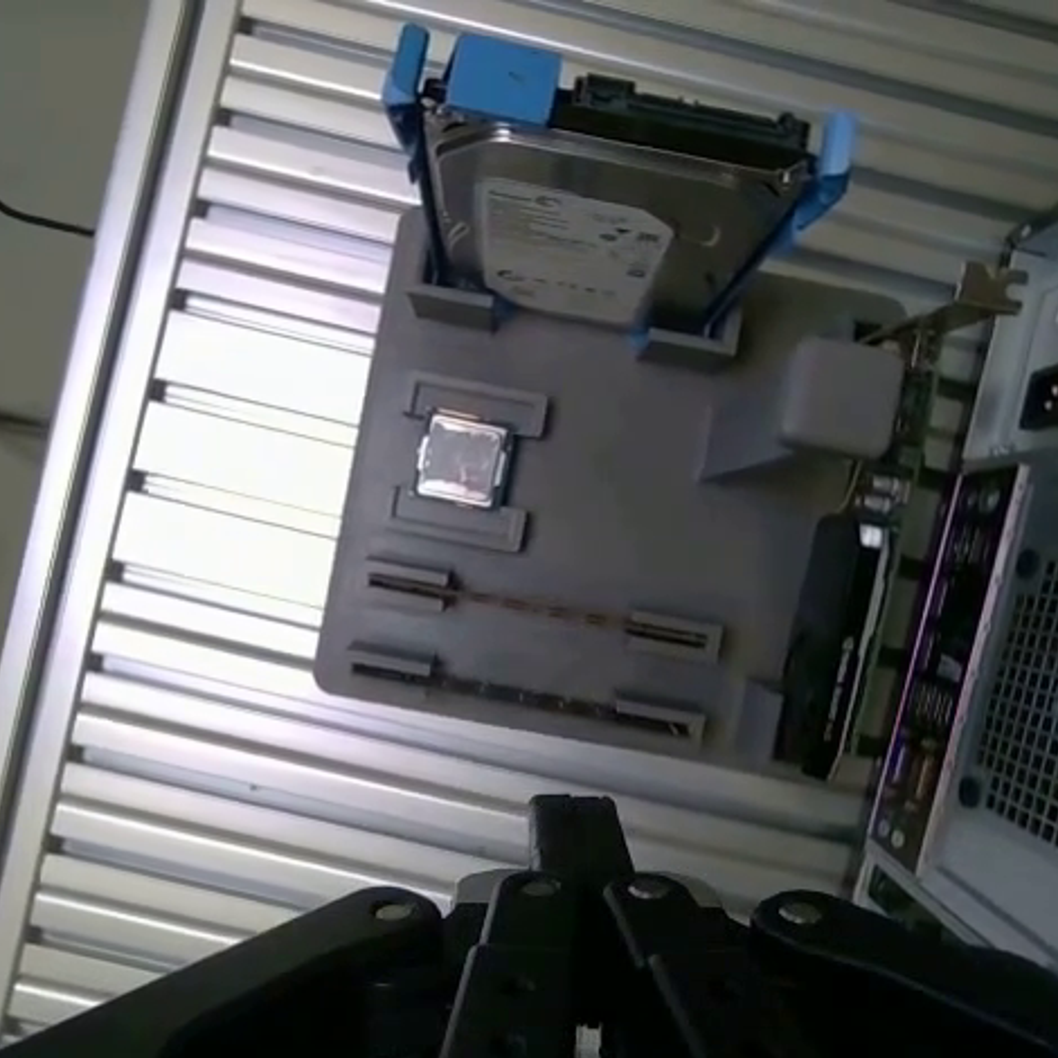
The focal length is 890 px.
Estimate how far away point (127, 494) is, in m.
0.374
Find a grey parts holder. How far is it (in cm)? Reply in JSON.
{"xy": [611, 606], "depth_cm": 36.7}
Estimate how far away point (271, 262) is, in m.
0.373
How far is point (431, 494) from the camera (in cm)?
35.5
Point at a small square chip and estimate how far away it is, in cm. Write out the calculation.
Pixel: (460, 449)
Edge pixels: (453, 503), (471, 417)
Apparent span = √((471 − 453)² + (503 − 417)²) = 88 px
Physical span ≈ 3.5 cm
Distance = focal length × physical span ÷ apparent span = 890 × 3.5 ÷ 88 = 35.4 cm
